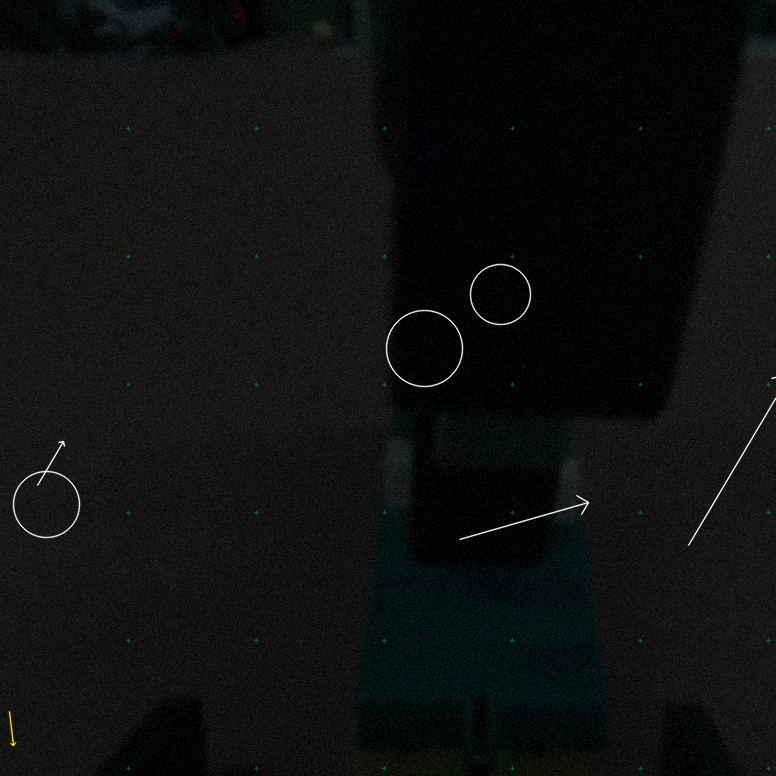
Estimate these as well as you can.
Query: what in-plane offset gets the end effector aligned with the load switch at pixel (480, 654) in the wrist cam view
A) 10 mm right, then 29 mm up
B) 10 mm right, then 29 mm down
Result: A
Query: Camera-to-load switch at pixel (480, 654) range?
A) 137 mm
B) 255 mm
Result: A
